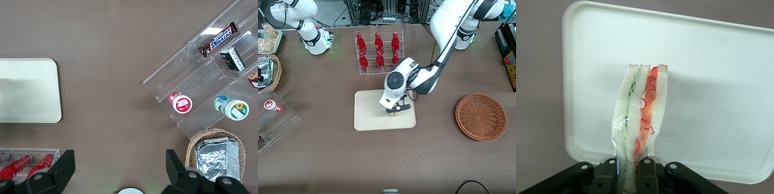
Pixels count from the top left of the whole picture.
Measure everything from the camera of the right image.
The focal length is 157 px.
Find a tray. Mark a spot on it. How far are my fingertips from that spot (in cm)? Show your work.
Where the fingertips would meet: pixel (634, 149), depth ≈ 16.3 cm
Tray: pixel (709, 72), depth ≈ 24.4 cm
Ahead = object depth - fingertip depth = 24.4 - 16.3 = 8.1 cm
Right of the fingertips ≈ 11.2 cm
Down from the fingertips ≈ -9.3 cm
Total distance = √(ahead² + right² + down²) = √(8.1² + 11.2² + (-9.3)²) = 16.7 cm
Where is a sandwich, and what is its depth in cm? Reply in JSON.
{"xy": [640, 117], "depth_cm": 12.2}
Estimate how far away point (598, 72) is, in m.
0.25
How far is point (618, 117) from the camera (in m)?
0.12
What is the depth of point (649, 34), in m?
0.23
